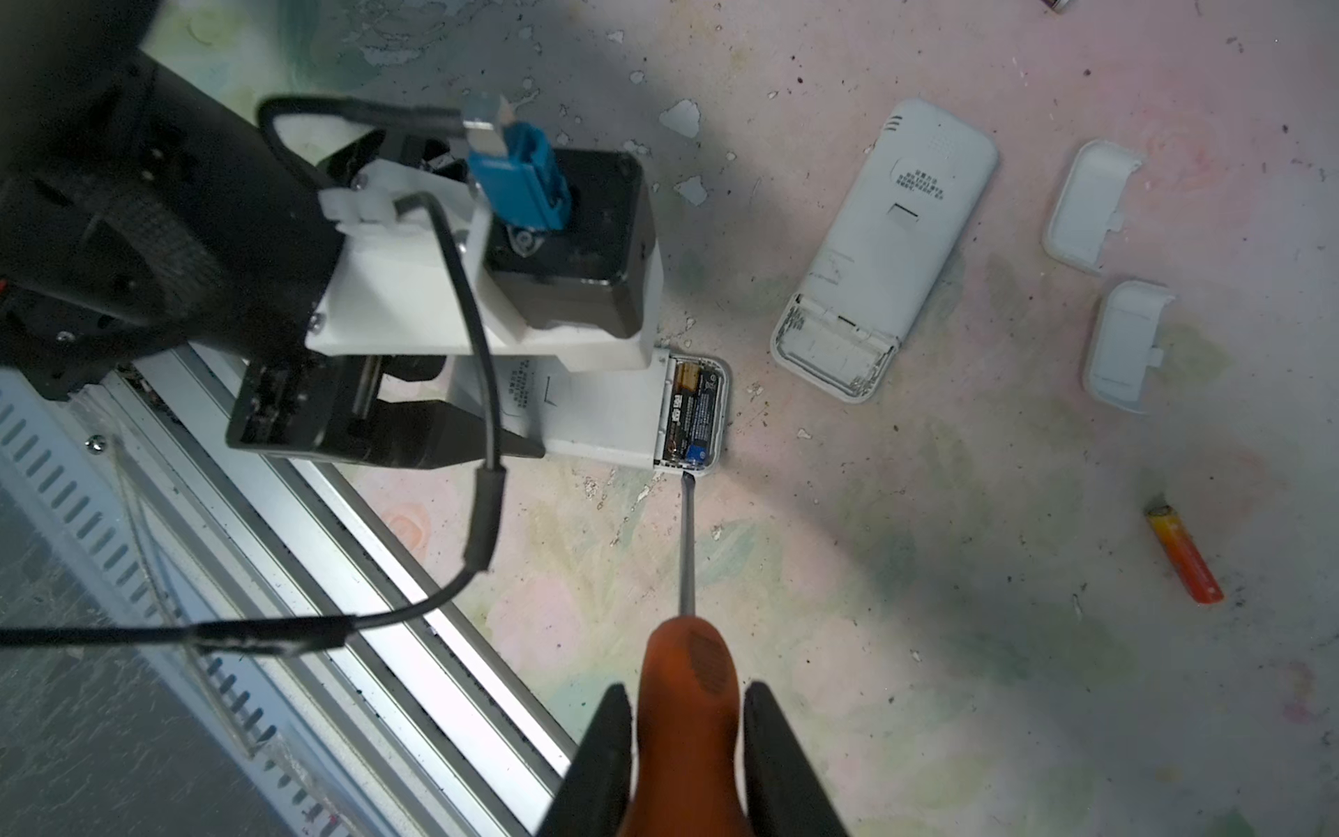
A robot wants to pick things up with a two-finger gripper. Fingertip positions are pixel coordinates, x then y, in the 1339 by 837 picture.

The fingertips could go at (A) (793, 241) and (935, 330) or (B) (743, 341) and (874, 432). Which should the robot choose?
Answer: A

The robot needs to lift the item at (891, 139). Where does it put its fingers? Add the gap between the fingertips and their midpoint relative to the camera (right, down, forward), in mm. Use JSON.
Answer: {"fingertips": [[810, 218], [948, 296]], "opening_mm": 76, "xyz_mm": [97, -83, 231]}

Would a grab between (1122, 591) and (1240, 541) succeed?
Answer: Yes

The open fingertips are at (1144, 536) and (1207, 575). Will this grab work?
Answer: No

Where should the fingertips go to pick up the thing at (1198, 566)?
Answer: [[1144, 571], [1209, 541]]

